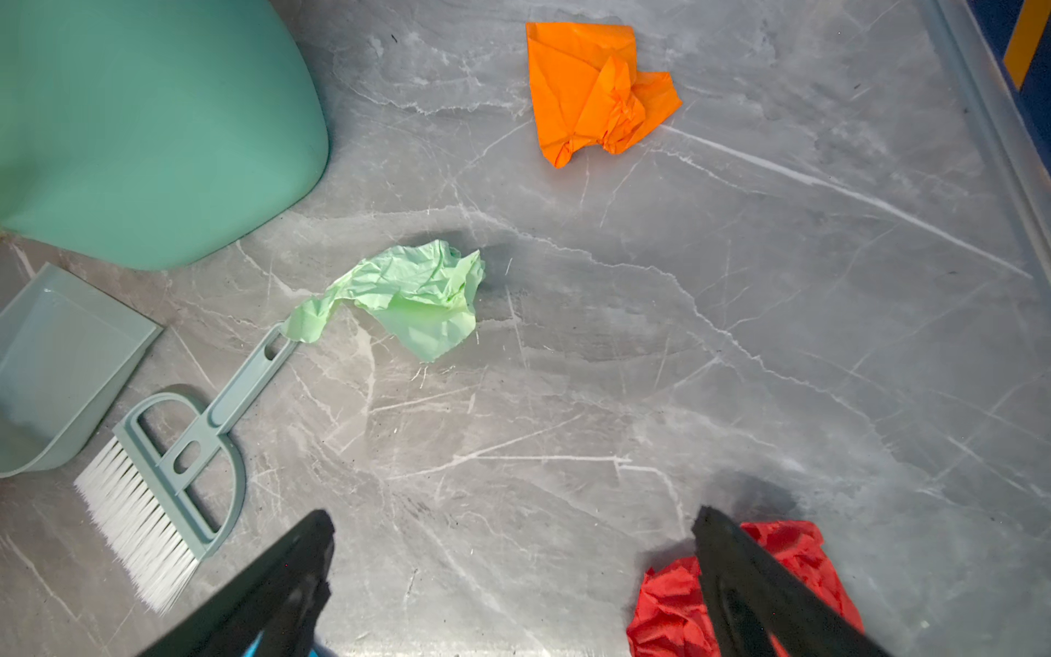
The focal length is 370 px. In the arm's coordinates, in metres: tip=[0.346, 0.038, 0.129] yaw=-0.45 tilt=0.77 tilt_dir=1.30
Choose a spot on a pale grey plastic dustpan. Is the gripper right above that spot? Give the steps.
Pale grey plastic dustpan: pixel (74, 338)
Going straight down, the gripper lands at: (544, 476)
Offset right in the picture ≈ -0.349 m
Offset up in the picture ≈ 0.087 m
Picture right, in the arm's axes = (cos(yaw), sin(yaw)) = (cos(-0.45), sin(-0.45)) = (0.900, -0.435)
Picture up, in the arm's axes = (-sin(yaw), cos(yaw)) = (0.435, 0.900)
Move = offset right * picture right + offset up * picture up = -0.349 * (0.900, -0.435) + 0.087 * (0.435, 0.900) = (-0.276, 0.230) m
New position = tip + move = (0.346, 0.038) + (-0.276, 0.230) = (0.070, 0.268) m
Distance to move = sqrt((-0.276)^2 + 0.230^2) = 0.359 m
Lined up (within 0.02 m)? 0.359 >= 0.02, so no
